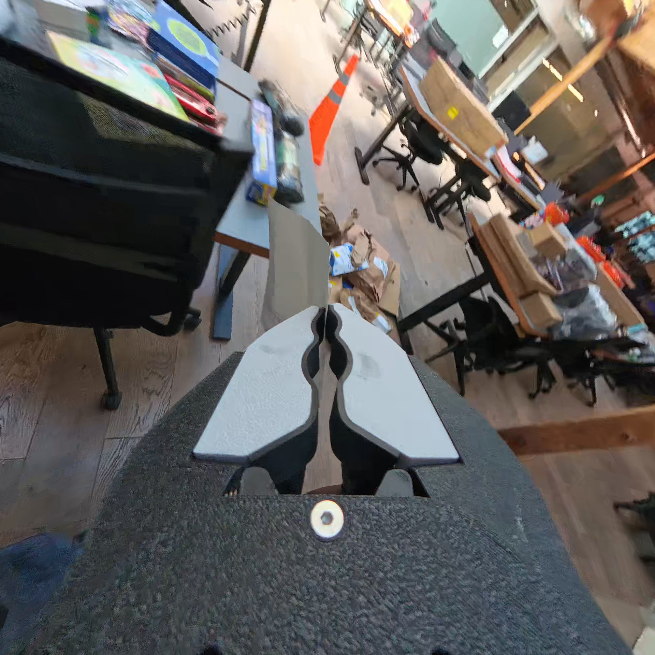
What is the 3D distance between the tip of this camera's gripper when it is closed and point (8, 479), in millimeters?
1110

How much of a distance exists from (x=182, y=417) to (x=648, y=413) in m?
2.24

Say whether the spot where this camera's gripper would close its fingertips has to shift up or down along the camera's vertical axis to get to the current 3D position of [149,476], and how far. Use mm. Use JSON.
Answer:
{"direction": "down", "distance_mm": 41}

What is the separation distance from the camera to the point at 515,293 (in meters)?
1.30

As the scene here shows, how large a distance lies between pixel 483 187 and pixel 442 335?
7.817 ft

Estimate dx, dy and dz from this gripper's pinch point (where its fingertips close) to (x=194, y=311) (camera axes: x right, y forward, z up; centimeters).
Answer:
(-53.2, 95.9, 5.3)

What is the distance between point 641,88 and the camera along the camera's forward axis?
4.98 m

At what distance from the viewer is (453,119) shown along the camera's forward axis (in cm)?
224.5

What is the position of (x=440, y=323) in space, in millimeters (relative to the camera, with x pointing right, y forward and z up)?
(954, 2324, 33)

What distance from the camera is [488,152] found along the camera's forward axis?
2559mm

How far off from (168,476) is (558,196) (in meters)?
5.52

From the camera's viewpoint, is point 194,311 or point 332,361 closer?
point 332,361

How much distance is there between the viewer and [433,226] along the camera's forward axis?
324.8 cm

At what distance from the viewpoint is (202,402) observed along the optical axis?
0.08 m

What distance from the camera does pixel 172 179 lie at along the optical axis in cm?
30.0

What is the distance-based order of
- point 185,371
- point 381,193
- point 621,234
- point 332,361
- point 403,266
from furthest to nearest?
point 621,234 > point 381,193 > point 403,266 > point 185,371 > point 332,361

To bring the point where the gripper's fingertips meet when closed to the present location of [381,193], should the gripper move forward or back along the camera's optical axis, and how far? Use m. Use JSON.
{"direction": "forward", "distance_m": 2.711}

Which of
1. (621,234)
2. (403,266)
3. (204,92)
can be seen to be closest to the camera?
(204,92)

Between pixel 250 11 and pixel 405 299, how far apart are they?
363.4 cm

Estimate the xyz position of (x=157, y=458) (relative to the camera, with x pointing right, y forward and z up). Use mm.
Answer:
(-39, 63, -30)

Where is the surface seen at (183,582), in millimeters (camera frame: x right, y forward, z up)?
(-22, 42, -39)

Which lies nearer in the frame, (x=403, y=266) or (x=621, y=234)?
(x=403, y=266)

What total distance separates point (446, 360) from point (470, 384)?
28.7 centimetres

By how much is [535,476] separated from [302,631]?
2.84 meters

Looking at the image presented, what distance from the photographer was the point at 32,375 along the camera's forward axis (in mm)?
841

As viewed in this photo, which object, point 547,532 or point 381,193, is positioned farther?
point 381,193

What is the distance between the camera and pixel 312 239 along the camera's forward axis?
122 millimetres
